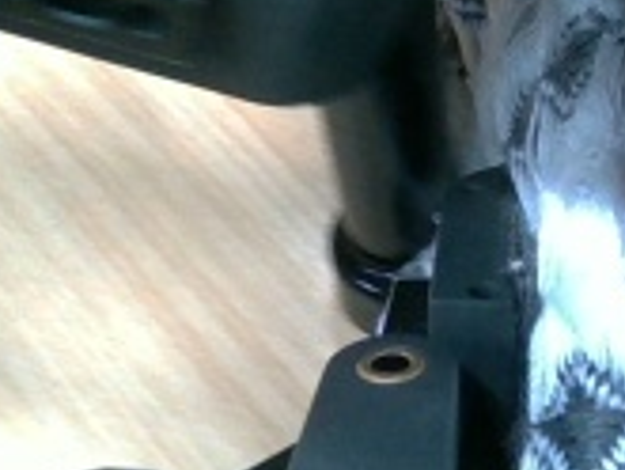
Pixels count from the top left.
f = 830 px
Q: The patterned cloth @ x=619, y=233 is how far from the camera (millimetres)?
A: Approximately 68 millimetres
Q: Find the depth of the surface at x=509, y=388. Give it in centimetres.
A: Approximately 7.4 centimetres
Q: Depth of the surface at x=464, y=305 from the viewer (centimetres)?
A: Approximately 7.3 centimetres
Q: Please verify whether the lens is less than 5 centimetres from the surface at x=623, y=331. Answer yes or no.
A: No
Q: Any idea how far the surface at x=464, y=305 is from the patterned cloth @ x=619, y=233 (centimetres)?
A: Approximately 1.5 centimetres
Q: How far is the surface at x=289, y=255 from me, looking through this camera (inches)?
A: Approximately 5.6 inches
